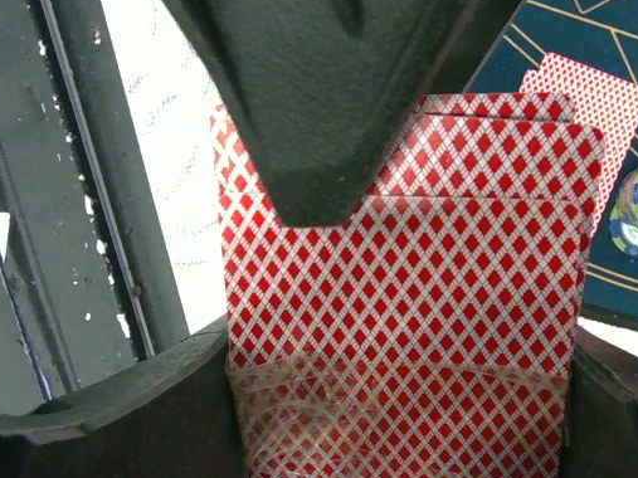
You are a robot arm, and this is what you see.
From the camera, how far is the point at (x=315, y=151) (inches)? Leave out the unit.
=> 3.1
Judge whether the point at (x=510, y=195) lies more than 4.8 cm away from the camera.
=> Yes.
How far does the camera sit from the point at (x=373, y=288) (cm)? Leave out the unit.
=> 9.6
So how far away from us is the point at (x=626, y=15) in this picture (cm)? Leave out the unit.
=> 27.2
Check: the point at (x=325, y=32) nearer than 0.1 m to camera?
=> Yes.
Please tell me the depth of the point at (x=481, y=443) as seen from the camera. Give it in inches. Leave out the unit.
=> 3.9
